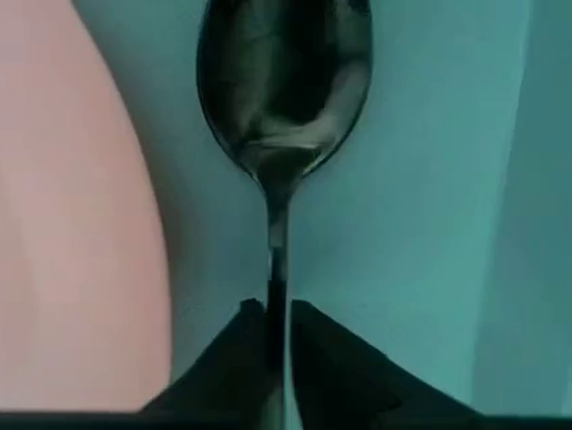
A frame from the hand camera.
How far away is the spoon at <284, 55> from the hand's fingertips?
My estimate: 6.0 centimeters.
